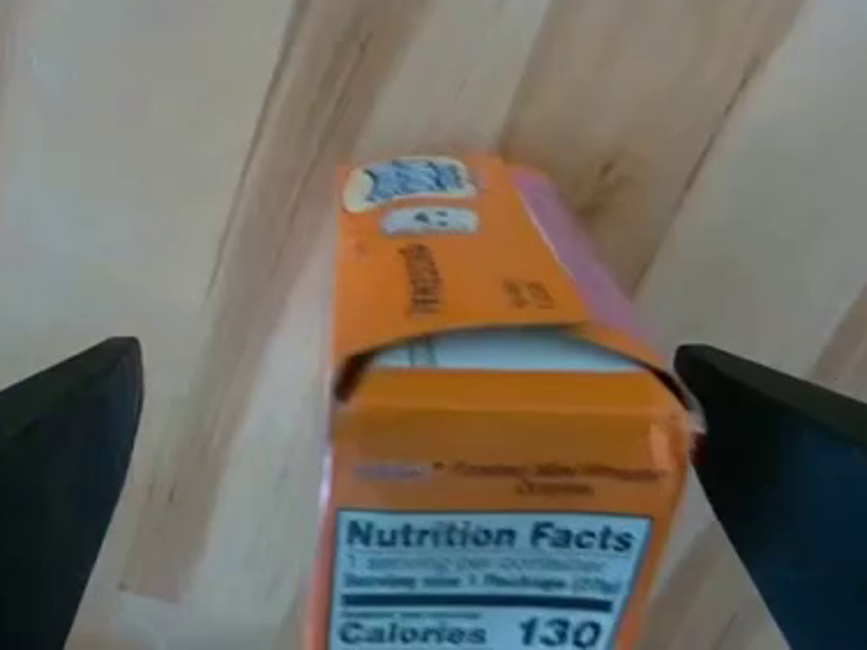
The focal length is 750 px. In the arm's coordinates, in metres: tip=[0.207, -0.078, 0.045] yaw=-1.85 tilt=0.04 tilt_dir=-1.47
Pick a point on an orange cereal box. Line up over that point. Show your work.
Orange cereal box: pixel (513, 429)
Where the gripper would land: (412, 372)
Error right in the picture ≈ 0.008 m
Error up in the picture ≈ 0.009 m (as if seen from straight overhead; perspective puts the point's pixel below the landing spot)
Picture right, in the arm's axes = (cos(yaw), sin(yaw)) = (cos(-1.85), sin(-1.85)) = (-0.276, -0.961)
Picture up, in the arm's axes = (-sin(yaw), cos(yaw)) = (0.961, -0.276)
Move = error right × picture right + error up × picture up = 0.008 × (-0.276, -0.961) + 0.009 × (0.961, -0.276) = (0.006, -0.010) m
Goal = tip + move = (0.207, -0.078) + (0.006, -0.010) = (0.213, -0.088) m
Length of the move = √(0.006² + (-0.010)²) = 0.012 m
Lined up to begin with (within 0.02 m)? 0.012 < 0.02, so yes
